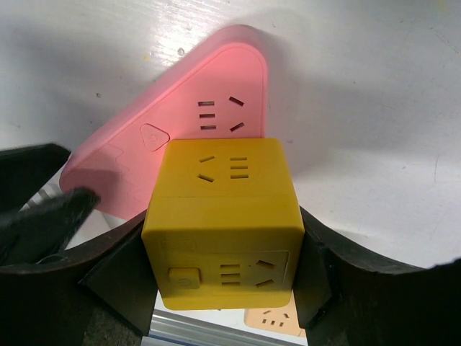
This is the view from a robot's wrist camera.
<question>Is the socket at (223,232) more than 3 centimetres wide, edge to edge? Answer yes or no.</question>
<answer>Yes</answer>
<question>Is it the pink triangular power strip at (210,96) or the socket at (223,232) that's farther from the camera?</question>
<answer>The pink triangular power strip</answer>
